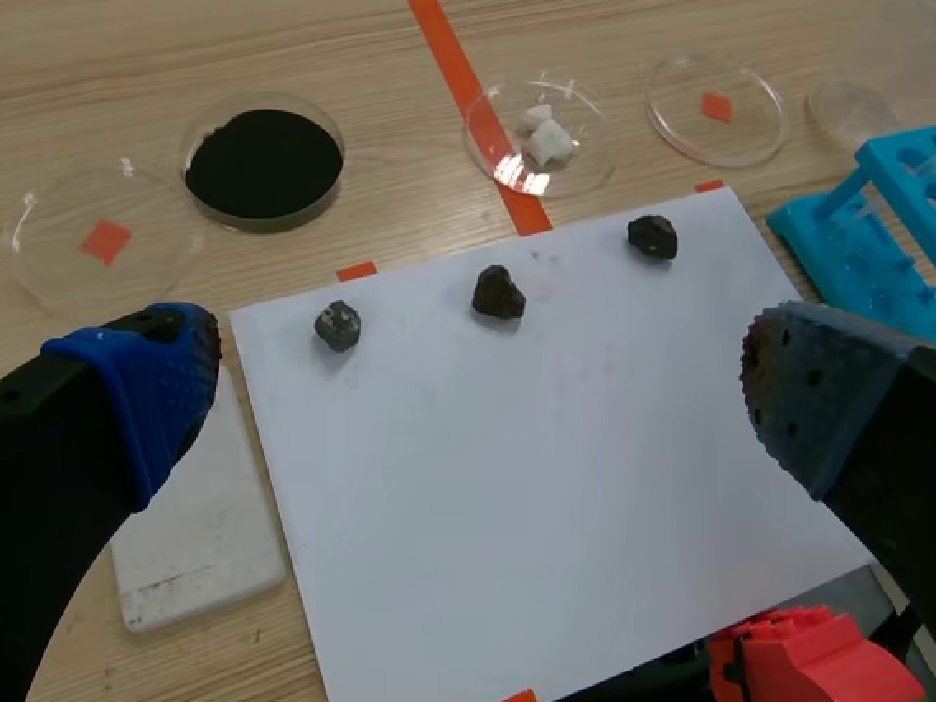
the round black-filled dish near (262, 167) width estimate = 0.086 m
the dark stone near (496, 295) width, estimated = 0.022 m
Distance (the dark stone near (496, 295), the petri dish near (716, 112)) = 0.218 m
